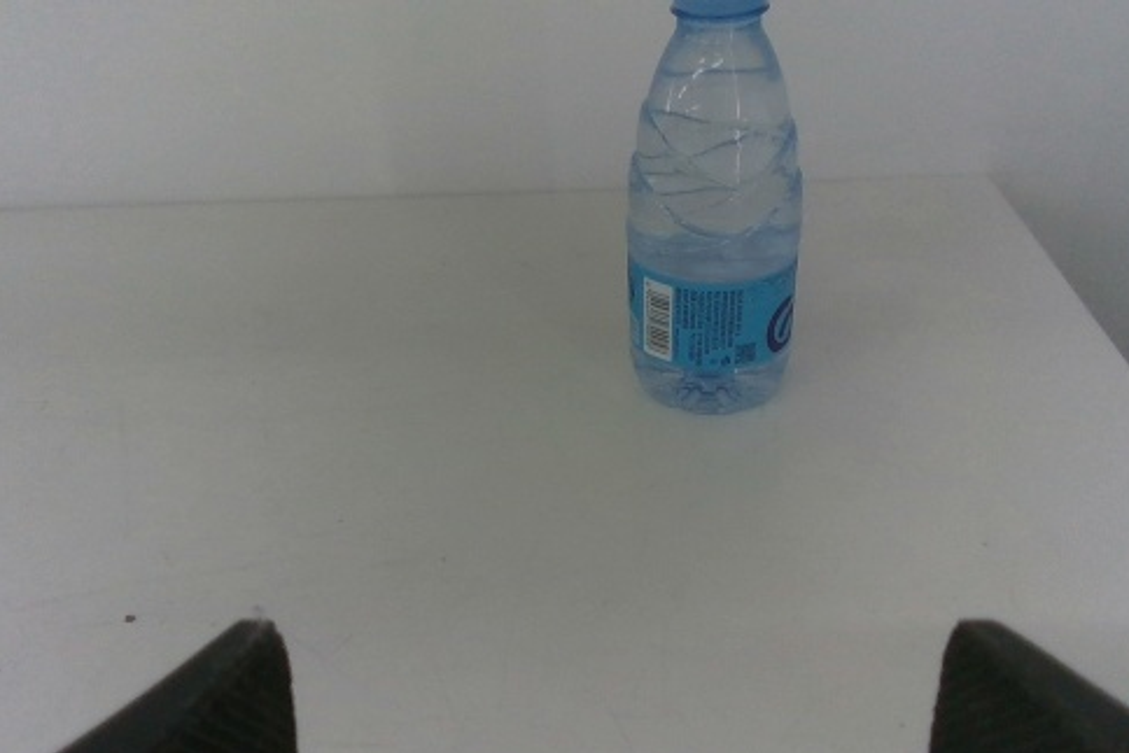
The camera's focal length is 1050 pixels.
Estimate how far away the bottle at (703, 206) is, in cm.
37.5
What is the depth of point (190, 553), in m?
0.373
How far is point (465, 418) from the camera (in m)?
0.433
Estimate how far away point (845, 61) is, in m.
0.574
